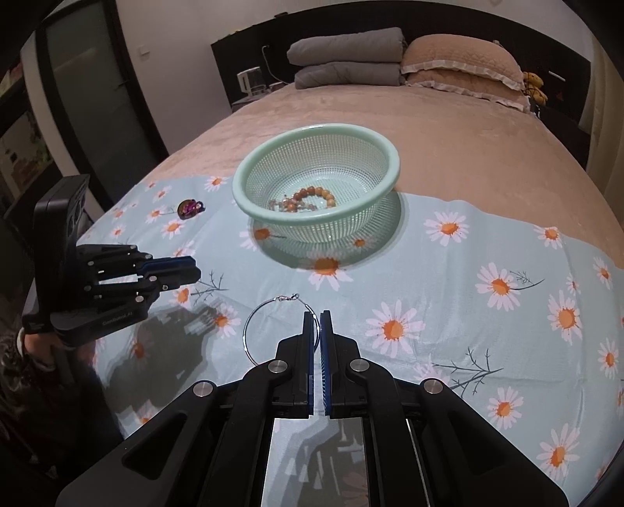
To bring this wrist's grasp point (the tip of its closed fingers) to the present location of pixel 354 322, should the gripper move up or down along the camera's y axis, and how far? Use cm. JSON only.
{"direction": "down", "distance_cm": 2.3}

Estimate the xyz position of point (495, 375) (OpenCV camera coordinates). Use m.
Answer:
(0.165, 0.104, 0.149)

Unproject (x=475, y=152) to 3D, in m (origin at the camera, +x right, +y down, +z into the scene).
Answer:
(0.342, -0.223, 0.377)

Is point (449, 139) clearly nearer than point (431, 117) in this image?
Yes

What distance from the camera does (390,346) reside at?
19.8 cm

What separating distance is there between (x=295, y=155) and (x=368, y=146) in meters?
0.116

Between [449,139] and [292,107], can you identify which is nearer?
[449,139]

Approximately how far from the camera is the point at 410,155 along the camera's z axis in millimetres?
393

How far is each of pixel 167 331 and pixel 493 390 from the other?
0.352 m

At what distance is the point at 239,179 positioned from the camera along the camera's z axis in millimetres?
282

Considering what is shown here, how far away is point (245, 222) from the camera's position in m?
0.337

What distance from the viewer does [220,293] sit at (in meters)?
0.269

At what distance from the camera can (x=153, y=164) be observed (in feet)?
4.789

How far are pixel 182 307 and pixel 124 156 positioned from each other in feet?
5.649

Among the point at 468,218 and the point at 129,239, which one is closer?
the point at 468,218

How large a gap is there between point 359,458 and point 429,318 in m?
0.141

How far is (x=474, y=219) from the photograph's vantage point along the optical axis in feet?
0.836

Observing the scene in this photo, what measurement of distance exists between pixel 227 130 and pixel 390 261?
781 mm

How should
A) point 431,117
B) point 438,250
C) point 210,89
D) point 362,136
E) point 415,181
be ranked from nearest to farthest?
point 438,250, point 362,136, point 415,181, point 431,117, point 210,89

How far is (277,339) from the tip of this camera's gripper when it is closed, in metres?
0.109

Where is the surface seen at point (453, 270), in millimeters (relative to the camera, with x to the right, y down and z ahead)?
(152, 11, 224)

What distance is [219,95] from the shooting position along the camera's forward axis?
5.683ft

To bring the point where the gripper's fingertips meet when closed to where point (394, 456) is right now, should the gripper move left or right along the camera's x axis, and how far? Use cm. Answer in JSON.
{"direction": "right", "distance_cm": 1.9}

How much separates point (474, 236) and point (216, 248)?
335 millimetres

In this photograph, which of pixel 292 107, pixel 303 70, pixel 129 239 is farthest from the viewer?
pixel 303 70

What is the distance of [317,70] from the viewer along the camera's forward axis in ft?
3.275

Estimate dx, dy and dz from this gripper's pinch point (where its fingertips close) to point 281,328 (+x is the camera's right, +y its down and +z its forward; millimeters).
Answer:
(-30, 32, 101)
